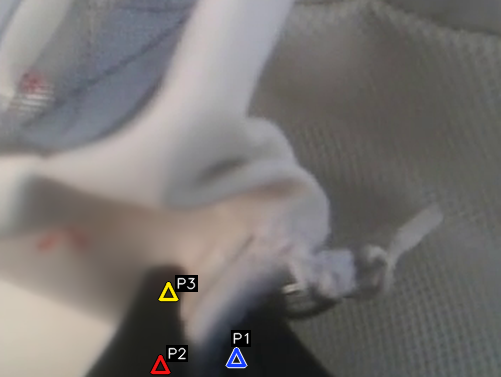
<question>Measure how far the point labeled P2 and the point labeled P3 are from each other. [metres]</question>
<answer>approx. 0.022 m</answer>
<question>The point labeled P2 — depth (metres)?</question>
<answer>approx. 0.087 m</answer>
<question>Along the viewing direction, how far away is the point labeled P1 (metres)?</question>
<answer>approx. 0.090 m</answer>
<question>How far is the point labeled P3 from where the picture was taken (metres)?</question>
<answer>approx. 0.108 m</answer>
